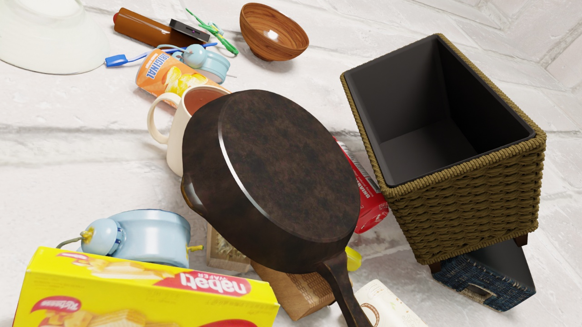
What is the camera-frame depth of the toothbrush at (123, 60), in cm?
65.8
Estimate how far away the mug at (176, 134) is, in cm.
52.5
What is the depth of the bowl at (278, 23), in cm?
83.4
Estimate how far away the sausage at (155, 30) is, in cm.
69.4
